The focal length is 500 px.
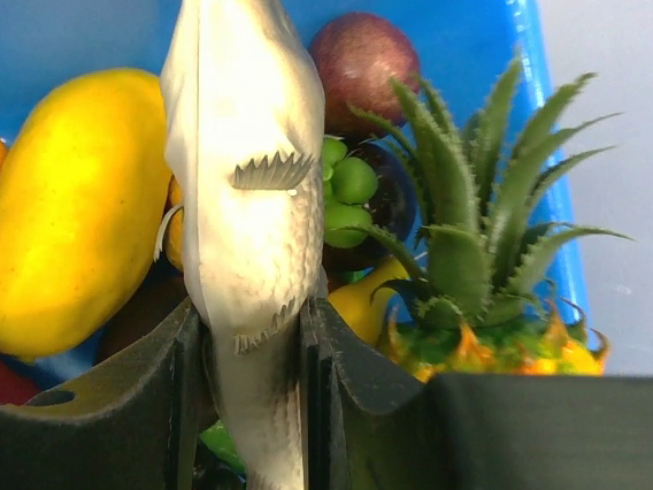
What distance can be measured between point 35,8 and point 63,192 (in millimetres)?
56

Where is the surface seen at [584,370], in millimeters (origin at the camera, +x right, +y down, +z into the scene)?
(82, 40, 166)

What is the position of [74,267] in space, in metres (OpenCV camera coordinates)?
(-0.086, 0.008, 0.162)

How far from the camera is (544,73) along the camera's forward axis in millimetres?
222

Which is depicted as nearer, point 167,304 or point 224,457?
point 167,304

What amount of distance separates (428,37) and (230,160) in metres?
0.152

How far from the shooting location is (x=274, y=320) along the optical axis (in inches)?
4.82

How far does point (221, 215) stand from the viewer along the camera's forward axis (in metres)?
0.115

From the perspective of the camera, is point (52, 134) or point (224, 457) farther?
point (224, 457)

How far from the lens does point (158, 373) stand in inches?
3.40

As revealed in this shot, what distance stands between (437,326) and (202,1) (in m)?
0.126

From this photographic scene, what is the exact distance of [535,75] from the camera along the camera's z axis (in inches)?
8.62

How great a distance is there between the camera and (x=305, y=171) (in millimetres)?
122

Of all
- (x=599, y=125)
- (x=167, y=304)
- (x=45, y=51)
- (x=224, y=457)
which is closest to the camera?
(x=45, y=51)

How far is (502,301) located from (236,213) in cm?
10.5

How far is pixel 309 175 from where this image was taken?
0.124 m

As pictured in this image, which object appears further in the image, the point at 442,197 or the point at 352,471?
the point at 442,197

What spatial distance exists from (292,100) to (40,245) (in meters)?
0.101

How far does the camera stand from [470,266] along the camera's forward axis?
17.1cm

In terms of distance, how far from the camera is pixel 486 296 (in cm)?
17.6

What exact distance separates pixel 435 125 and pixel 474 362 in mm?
80

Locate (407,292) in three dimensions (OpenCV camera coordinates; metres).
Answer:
(0.031, 0.018, 0.196)

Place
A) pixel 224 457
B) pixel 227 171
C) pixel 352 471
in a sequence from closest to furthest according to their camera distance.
pixel 352 471 < pixel 227 171 < pixel 224 457
